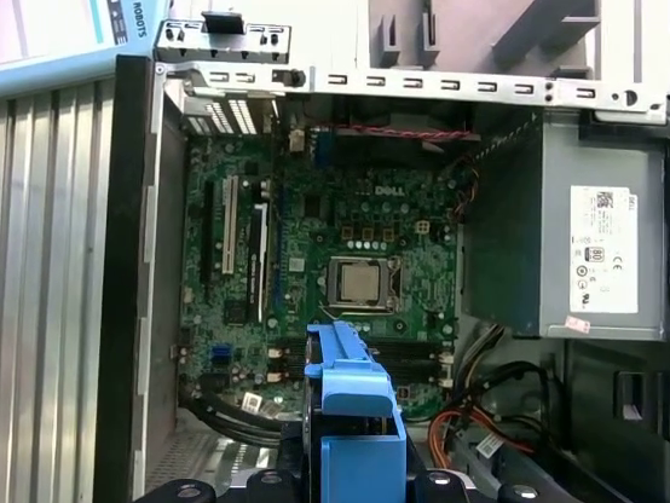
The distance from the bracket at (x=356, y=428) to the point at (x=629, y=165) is 11 in.
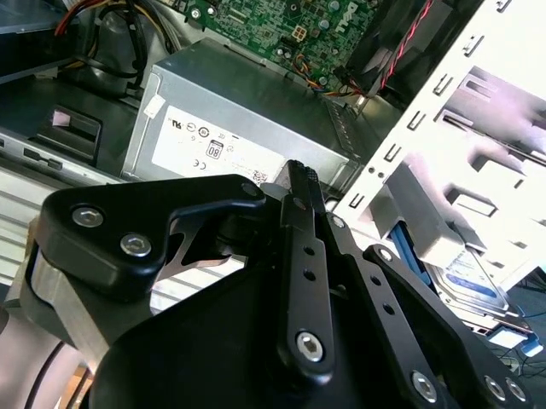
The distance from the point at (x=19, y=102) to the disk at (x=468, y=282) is 17 in.
